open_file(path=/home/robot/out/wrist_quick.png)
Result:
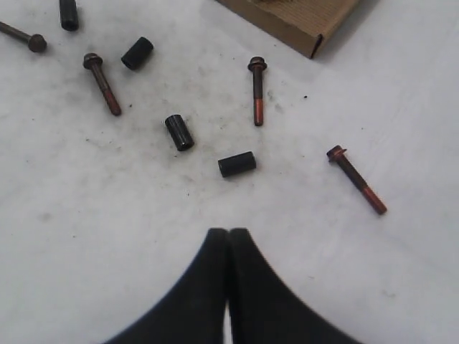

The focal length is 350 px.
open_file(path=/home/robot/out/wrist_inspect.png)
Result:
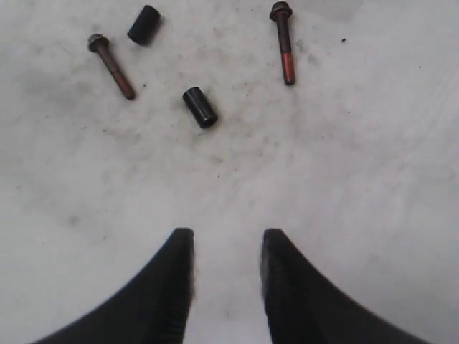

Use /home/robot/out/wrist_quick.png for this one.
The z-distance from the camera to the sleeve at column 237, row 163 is 34cm.
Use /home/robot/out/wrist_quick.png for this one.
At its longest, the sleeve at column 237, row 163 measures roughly 3cm.
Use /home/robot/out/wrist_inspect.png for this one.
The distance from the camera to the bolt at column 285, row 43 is 31cm.
